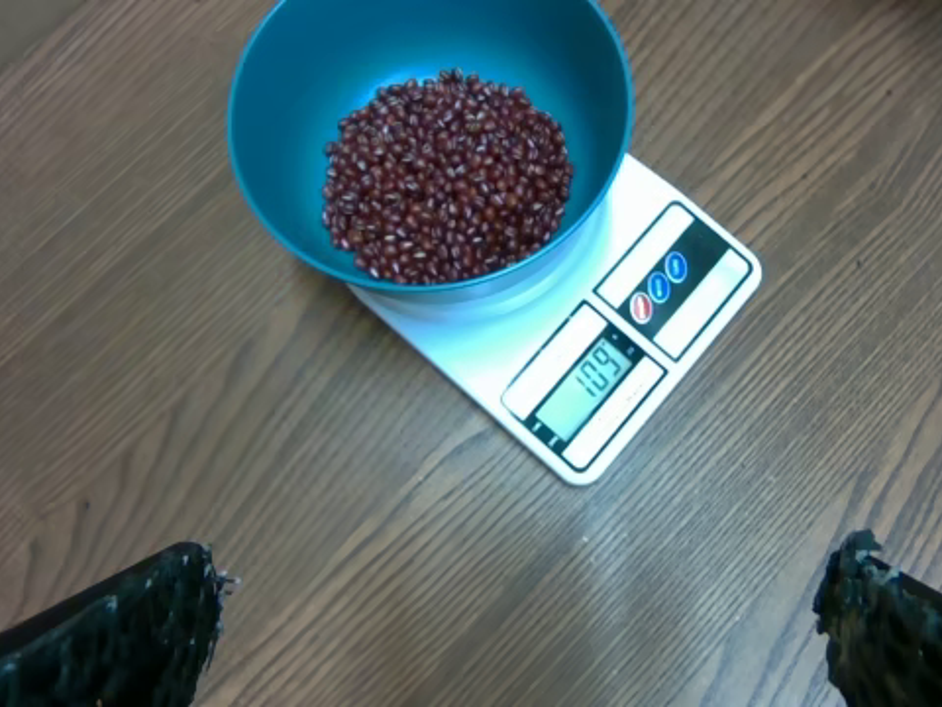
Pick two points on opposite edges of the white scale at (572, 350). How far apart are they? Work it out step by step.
True size ~ 15.0 cm
Edges: (467, 391), (657, 177)
Apparent size = sqrt((657 - 467)**2 + (391 - 177)**2) = 286 px
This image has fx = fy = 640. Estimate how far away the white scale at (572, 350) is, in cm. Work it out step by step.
Depth = focal length * true size / apparent size = 640 * 15.0 / 286 = 33.6 cm
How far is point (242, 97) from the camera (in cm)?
26.4
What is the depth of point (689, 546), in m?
0.310
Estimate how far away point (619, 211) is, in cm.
33.0
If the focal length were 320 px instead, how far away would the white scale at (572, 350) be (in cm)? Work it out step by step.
Depth = focal length * true size / apparent size = 320 * 15.0 / 286 = 16.8 cm
